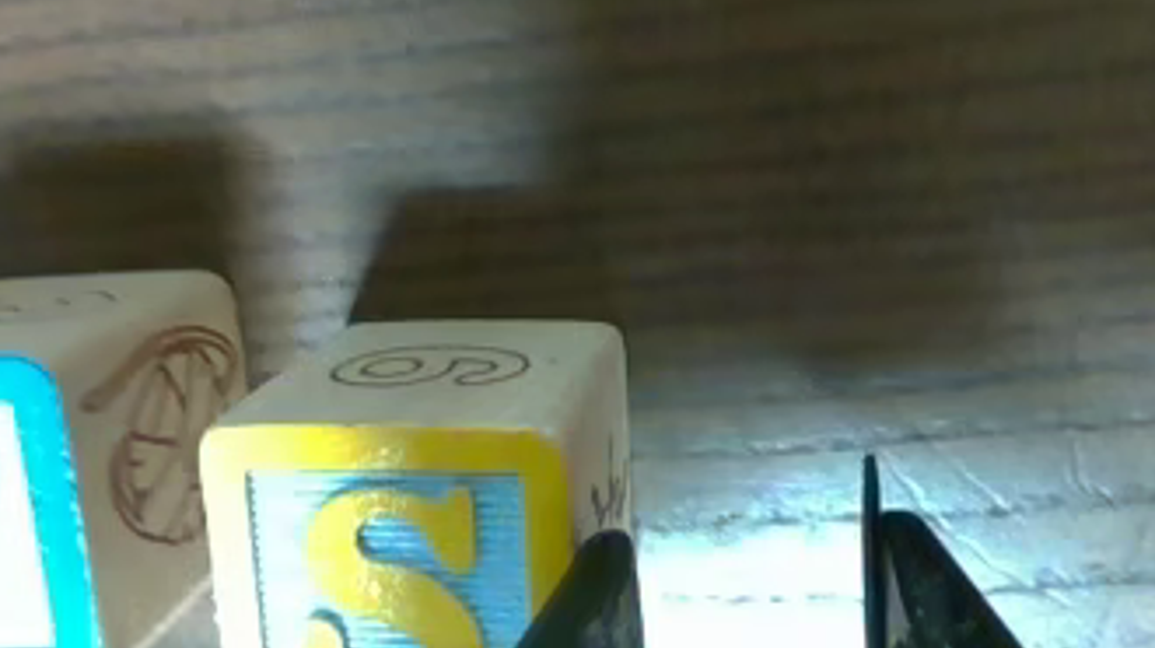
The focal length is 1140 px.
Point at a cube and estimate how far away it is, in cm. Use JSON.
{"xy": [418, 464], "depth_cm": 8.9}
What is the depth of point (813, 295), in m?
0.116
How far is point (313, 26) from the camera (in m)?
0.114
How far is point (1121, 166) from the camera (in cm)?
11.2
